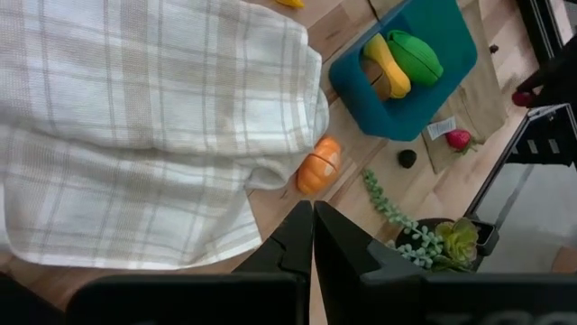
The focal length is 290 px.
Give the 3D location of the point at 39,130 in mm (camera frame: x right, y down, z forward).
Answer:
(-185, -26, 213)

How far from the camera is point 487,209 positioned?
6.739 ft

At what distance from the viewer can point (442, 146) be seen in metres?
0.466

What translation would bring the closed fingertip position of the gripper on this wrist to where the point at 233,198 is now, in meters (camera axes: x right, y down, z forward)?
(-0.067, 0.014, 0.185)

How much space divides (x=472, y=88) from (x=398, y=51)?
0.221 m

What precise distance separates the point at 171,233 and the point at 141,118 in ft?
0.358

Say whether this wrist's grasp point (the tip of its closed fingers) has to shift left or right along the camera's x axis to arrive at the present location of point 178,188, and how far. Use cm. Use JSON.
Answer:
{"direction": "left", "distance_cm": 11.3}

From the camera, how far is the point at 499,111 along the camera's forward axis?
0.541 m

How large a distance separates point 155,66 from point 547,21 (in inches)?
30.07

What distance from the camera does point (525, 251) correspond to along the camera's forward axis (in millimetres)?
2327

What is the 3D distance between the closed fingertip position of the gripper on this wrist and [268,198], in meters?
0.222

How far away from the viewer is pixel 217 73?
274mm

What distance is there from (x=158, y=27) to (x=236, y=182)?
0.152 meters

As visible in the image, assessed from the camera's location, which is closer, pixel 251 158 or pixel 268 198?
pixel 251 158

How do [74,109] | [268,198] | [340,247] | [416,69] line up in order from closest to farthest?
[340,247] < [74,109] < [268,198] < [416,69]

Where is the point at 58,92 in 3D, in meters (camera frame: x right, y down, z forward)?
(-0.167, -0.052, 0.208)

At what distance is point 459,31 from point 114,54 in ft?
1.319

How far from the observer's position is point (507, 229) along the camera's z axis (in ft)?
7.179

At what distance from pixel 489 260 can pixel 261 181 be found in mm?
2408

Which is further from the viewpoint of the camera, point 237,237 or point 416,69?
point 416,69

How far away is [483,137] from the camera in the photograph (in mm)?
503

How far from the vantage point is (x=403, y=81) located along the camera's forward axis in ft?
1.236

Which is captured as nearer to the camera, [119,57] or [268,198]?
[119,57]

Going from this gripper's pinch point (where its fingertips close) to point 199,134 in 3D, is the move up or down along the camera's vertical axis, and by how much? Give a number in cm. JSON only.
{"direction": "up", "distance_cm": 4.7}

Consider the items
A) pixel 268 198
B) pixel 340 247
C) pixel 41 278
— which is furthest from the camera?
pixel 268 198

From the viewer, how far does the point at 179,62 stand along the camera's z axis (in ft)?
0.841

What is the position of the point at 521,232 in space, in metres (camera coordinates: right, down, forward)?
(1.840, 0.533, 2.300)
